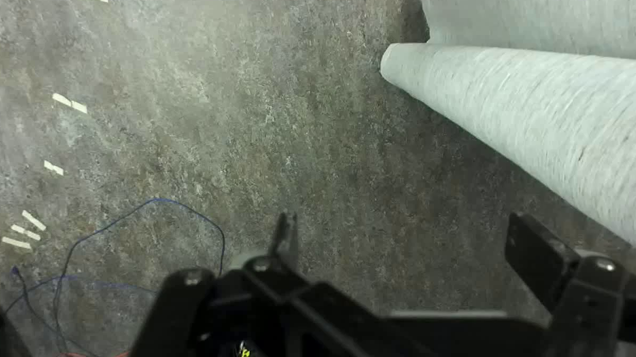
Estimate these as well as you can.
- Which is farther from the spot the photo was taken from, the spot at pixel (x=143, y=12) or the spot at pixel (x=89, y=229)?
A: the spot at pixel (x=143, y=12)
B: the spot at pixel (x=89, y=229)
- B
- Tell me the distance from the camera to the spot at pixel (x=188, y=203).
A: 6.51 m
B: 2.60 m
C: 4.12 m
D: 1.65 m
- D
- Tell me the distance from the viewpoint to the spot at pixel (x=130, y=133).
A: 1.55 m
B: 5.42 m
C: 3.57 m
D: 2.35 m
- A
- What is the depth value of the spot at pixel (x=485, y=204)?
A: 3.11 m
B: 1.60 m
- B
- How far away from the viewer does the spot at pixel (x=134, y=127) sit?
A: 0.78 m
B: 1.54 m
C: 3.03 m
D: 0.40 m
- B
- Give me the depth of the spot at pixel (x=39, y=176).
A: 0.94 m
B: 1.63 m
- B
